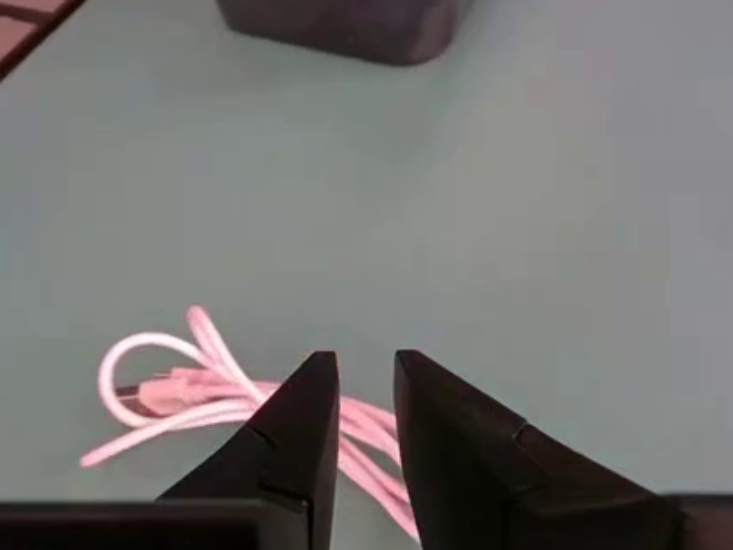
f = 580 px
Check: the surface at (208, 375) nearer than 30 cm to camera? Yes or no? Yes
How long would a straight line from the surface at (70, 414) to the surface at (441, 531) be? Around 15.0 cm
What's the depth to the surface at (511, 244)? Around 21.3 cm
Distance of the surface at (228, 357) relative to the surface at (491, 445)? Around 11.7 cm
